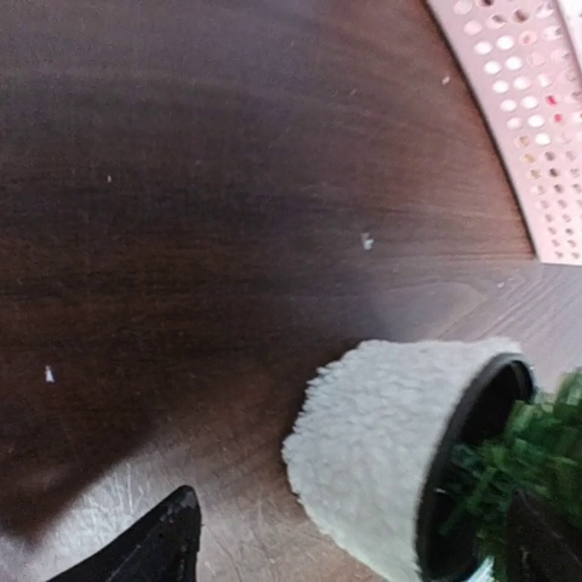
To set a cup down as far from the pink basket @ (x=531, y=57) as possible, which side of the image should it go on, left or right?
Left.
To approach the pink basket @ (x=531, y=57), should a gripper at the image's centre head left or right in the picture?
Right.
